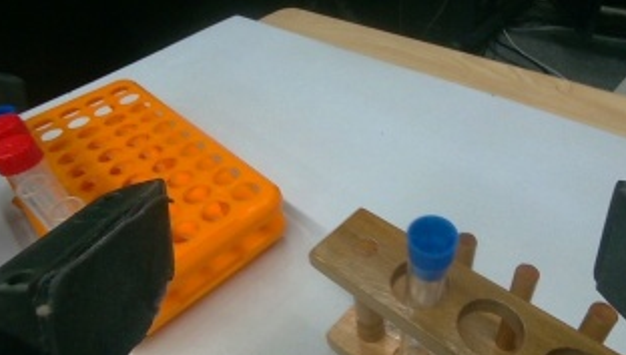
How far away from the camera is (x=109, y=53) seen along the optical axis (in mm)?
1128

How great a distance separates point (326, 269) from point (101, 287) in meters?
0.124

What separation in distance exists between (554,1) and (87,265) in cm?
209.5

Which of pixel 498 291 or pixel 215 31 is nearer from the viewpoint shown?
pixel 498 291

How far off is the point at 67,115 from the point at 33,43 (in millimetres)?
753

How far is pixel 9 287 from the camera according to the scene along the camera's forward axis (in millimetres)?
56

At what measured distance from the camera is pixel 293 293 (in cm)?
27.4

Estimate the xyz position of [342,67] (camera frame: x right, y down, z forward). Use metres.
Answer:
(0.033, -0.123, 0.481)

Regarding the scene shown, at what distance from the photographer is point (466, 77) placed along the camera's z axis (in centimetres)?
47.0

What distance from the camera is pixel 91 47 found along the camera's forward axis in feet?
3.566

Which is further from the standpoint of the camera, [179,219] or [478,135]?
[478,135]

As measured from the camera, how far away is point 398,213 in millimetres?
310

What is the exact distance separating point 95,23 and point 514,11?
65.15 inches

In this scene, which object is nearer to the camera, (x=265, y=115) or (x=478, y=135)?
(x=478, y=135)

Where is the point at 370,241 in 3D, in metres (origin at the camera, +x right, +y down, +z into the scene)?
(0.025, 0.027, 0.186)

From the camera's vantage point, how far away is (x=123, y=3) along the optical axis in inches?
44.05

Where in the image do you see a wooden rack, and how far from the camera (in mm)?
(506, 331), 153 mm

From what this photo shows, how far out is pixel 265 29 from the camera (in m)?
0.587
